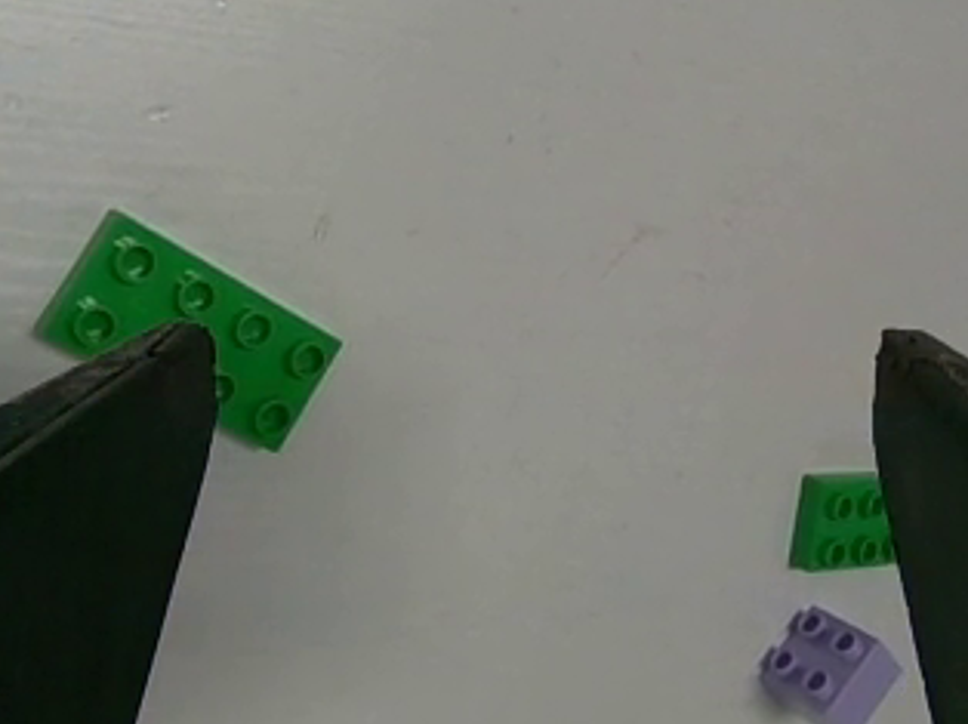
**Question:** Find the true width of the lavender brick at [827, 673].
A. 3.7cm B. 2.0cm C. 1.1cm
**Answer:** A.

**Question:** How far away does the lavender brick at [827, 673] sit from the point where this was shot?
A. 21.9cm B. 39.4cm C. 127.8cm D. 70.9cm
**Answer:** B.

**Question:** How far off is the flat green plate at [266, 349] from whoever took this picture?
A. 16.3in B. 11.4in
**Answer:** B.

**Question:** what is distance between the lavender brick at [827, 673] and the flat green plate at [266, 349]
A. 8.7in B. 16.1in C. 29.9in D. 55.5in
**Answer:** A.

